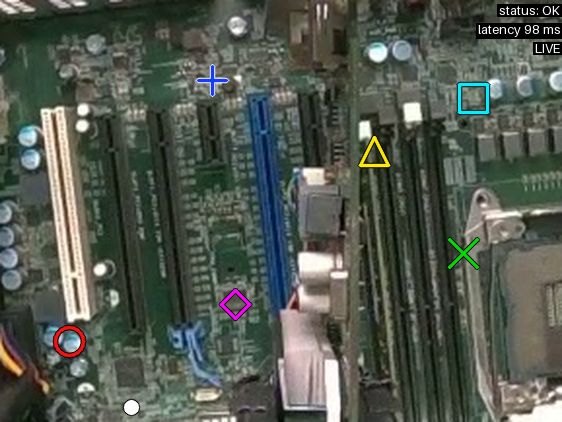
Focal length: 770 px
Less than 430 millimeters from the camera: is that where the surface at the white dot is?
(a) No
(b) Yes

b

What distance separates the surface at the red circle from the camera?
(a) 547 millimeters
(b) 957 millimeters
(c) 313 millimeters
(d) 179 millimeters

c

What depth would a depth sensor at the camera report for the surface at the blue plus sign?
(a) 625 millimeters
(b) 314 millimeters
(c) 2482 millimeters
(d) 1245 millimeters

b

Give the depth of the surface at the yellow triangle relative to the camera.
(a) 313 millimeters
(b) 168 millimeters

a

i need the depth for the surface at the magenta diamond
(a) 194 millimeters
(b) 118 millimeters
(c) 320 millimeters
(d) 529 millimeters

c

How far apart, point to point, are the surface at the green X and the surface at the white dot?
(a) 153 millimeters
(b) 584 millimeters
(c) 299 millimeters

a

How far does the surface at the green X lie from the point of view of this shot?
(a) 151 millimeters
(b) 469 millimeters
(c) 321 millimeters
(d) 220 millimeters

c

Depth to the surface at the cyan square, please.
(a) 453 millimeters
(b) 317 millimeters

b

